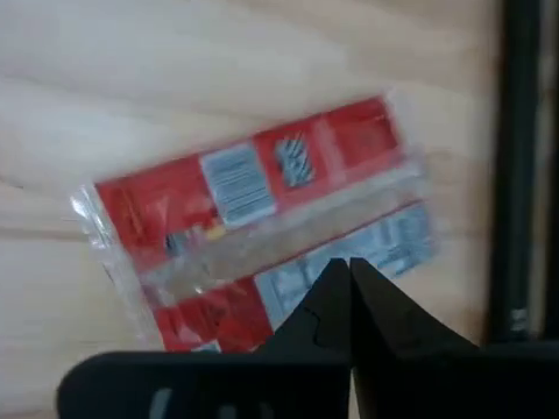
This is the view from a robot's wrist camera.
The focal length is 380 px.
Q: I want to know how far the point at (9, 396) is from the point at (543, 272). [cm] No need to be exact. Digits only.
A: 34
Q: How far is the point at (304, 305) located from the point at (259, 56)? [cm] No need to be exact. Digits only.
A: 17
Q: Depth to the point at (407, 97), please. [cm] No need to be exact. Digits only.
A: 24
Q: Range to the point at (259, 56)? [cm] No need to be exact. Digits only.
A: 21
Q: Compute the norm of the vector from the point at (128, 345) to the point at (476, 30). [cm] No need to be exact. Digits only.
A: 29
